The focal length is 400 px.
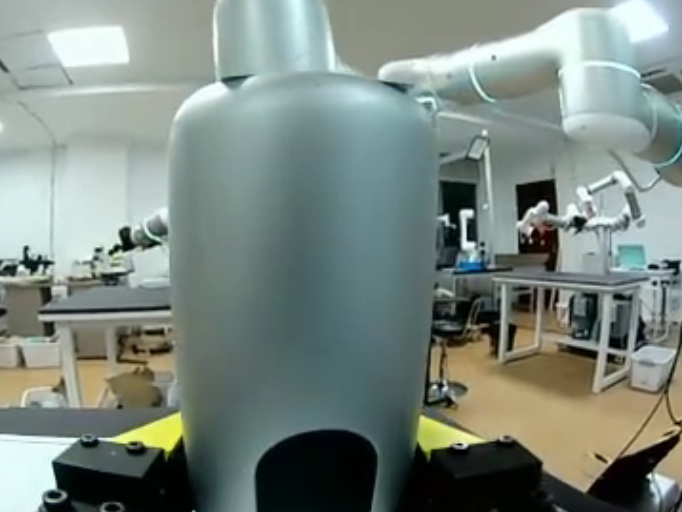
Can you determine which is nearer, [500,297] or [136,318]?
[136,318]

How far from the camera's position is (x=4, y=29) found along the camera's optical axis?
1.708 m

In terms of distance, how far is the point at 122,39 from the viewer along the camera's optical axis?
232.2 cm

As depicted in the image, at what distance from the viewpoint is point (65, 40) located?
210.9cm

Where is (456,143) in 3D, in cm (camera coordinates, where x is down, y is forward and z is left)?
(-160.2, 545.2, -166.3)

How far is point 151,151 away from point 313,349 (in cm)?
532.3

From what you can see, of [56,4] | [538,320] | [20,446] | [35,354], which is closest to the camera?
[20,446]

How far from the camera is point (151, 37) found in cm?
246.7

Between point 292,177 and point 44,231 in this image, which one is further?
point 44,231

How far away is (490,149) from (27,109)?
19.702 feet

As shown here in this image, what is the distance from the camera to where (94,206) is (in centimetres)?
428.7

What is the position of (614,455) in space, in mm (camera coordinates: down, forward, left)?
(957, 1466, -1380)

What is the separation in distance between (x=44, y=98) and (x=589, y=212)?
496.6 centimetres

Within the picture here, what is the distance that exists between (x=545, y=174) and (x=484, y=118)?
1534 millimetres

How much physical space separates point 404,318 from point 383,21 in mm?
3111

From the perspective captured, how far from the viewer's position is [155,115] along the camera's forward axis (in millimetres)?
3882

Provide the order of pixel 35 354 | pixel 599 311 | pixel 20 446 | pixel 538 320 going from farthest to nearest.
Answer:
pixel 538 320 > pixel 599 311 > pixel 35 354 > pixel 20 446

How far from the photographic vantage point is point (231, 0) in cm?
26.3

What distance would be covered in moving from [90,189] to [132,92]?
5.632ft

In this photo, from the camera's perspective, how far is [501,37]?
8.959 feet

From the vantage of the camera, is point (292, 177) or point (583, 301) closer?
point (292, 177)

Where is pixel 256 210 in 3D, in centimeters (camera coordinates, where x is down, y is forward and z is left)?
(-0.8, 6.6, 1.4)

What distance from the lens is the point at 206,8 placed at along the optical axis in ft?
7.383
